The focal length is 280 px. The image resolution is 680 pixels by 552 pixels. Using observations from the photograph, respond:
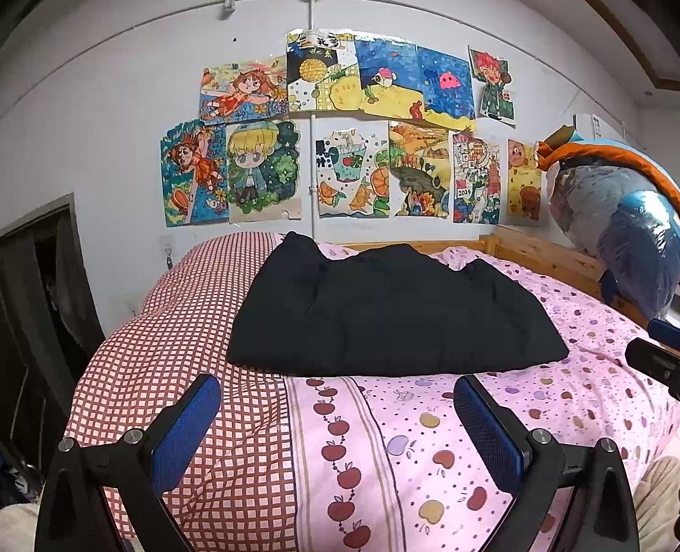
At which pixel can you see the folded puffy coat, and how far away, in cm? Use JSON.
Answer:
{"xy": [387, 311], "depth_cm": 34.6}

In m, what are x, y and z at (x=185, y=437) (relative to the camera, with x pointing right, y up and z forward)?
(-0.051, -0.052, 0.072)

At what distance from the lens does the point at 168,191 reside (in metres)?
0.84

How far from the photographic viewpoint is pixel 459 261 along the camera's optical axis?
809 millimetres

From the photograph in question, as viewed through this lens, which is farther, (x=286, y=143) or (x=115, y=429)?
(x=286, y=143)

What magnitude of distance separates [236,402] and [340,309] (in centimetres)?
16.3

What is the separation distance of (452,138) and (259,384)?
43.17 inches

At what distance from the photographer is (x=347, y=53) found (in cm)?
79.7

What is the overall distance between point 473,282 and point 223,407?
1.647 ft

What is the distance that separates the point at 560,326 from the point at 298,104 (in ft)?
3.22

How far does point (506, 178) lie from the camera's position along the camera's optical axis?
1.07 m

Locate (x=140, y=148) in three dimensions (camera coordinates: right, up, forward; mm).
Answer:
(-715, 481, 765)

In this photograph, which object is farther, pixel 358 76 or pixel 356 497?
pixel 358 76

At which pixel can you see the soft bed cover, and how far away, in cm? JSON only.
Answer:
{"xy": [432, 435], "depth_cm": 20.9}

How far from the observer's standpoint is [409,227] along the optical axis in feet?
3.44

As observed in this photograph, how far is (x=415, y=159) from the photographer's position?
973 mm

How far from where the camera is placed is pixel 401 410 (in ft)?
0.80

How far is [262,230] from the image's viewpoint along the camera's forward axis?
0.95 meters

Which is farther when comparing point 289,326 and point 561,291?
point 561,291
